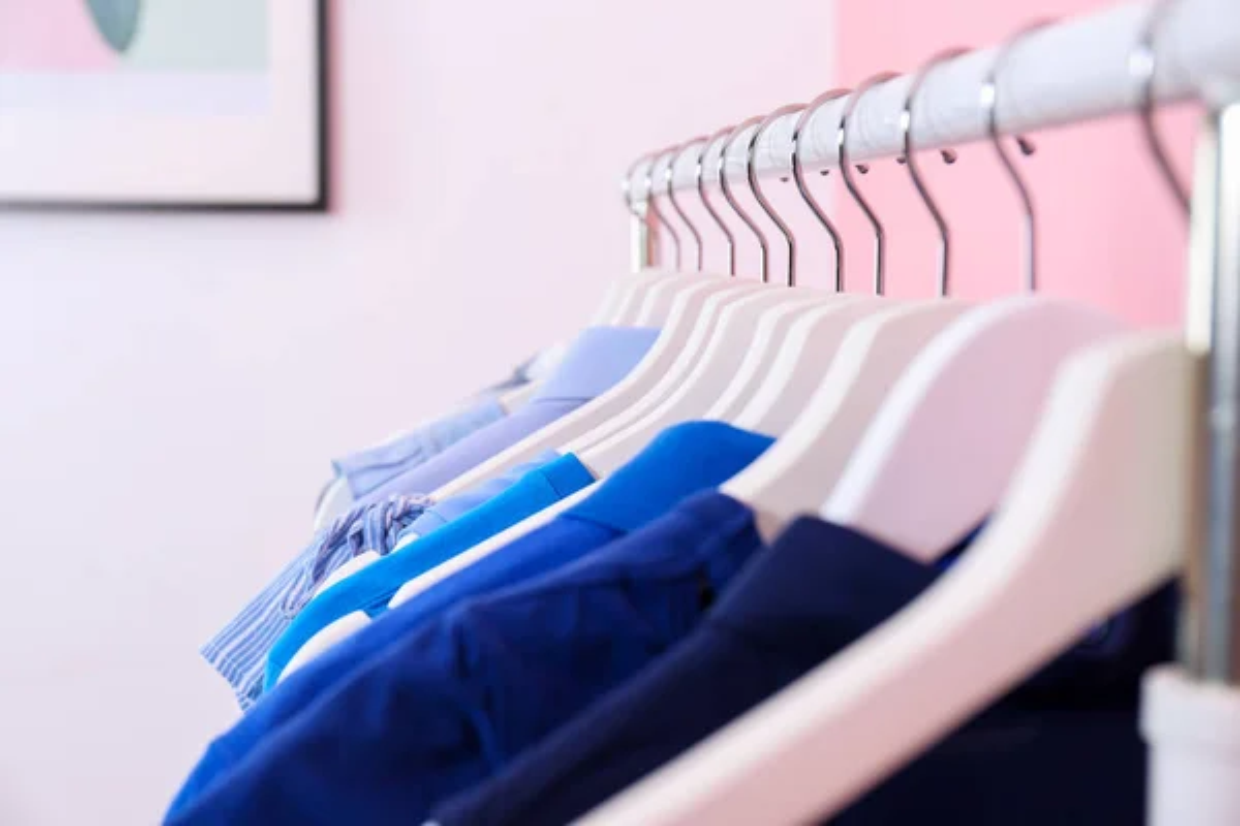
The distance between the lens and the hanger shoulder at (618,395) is 110.7 cm.
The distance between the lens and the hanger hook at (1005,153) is 85.3 cm.
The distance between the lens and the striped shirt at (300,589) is 111.2 cm.
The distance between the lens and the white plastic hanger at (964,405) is 71.6 cm.
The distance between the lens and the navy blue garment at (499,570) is 83.2 cm.
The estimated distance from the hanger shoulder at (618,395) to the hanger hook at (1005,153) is 29.9 cm.
